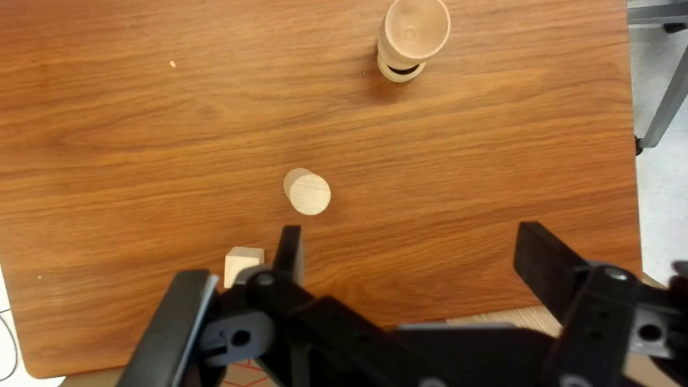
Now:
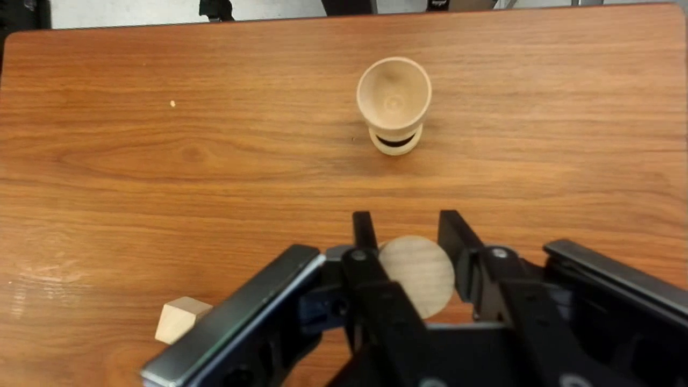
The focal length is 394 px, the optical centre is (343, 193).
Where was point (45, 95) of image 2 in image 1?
[16, 75]
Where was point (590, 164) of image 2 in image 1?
[560, 64]
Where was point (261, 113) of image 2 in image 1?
[269, 61]
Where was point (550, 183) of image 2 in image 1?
[532, 85]
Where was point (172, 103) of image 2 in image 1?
[171, 63]
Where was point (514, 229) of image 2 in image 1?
[509, 128]
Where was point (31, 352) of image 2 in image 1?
[87, 335]
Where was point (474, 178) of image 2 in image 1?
[472, 91]
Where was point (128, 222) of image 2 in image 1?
[156, 191]
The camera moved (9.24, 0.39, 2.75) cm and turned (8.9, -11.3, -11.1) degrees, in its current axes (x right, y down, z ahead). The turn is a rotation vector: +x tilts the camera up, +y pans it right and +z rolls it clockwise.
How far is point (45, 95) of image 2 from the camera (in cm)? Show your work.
Match in image 1: (16, 75)
Lens distortion: small
Without the rotation = (16, 75) rotated by (-8.9, 11.3, 11.1) degrees = (157, 105)
Shift in x = 157 − 45 = 112 px
Pixels from centre = 157 − 343 = -186 px
Depth = (focal length × move right − pixels from centre × move ahead) / shift = (394 × 9.24 − (-186) × 2.75) / 112 = (3640.56 − (-511.5)) / 112 = 4152.06 / 112 = 37.1 cm
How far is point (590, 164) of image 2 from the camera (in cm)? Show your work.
Match in image 1: (560, 64)
Lens distortion: small
Without the rotation = (560, 64) rotated by (-8.9, 11.3, 11.1) degrees = (684, 171)
Shift in x = 684 − 590 = 94 px
Pixels from centre = 684 − 343 = 341 px
Depth = (focal length × move right − pixels from centre × move ahead) / shift = (394 × 9.24 − 341 × 2.75) / 94 = (3640.56 − 937.75) / 94 = 2702.81 / 94 = 28.8 cm
